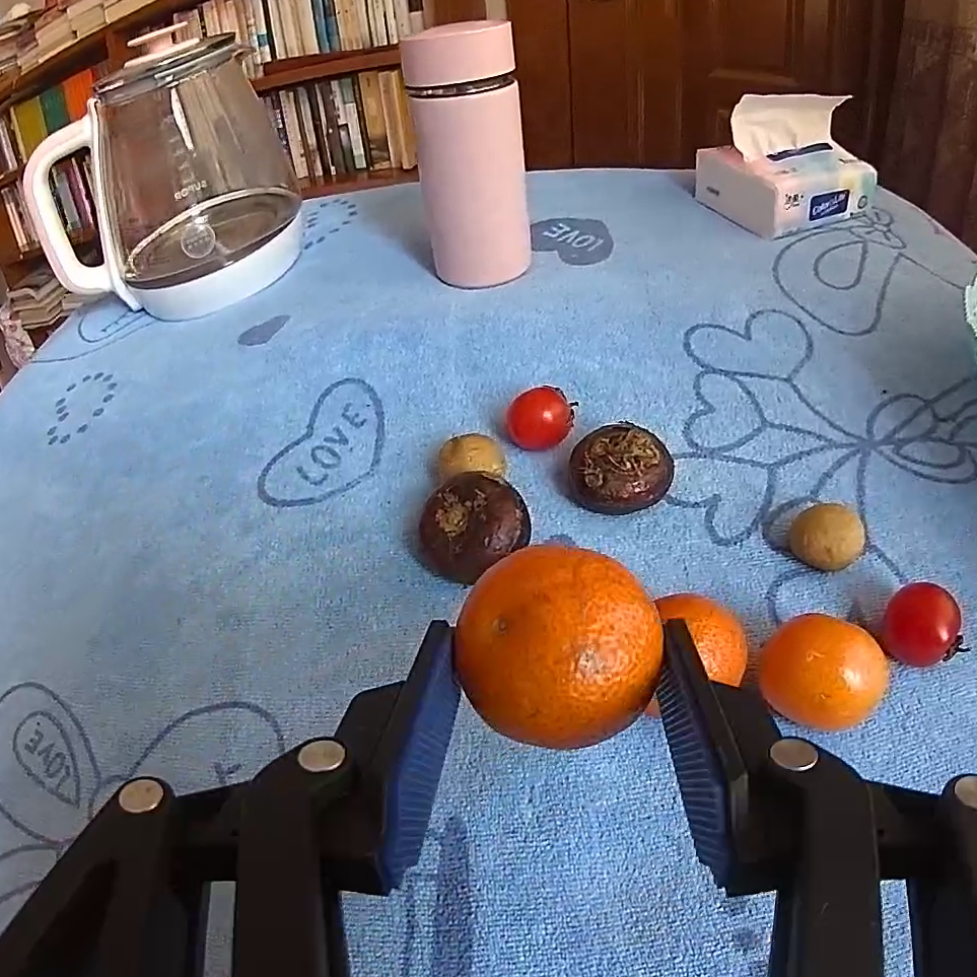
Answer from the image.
(1) Moving rightward in the image from the cherry tomato at <920, 629>, is the gripper heading toward or away from the orange at <560, 638>?
(A) toward (B) away from
Solution: B
(2) Were the cherry tomato at <920, 629> swapped with the orange at <560, 638>, would the cherry tomato at <920, 629> move toward the right side of the frame?
(A) no (B) yes
Solution: A
(3) Moving straight from the camera at a steady speed, which of the orange at <560, 638> or the cherry tomato at <920, 629> would be reached later?
(A) the orange (B) the cherry tomato
Solution: B
(4) Which would a lidar pulse from the camera bounce back from sooner: the orange at <560, 638> or the cherry tomato at <920, 629>?
(A) the orange (B) the cherry tomato
Solution: A
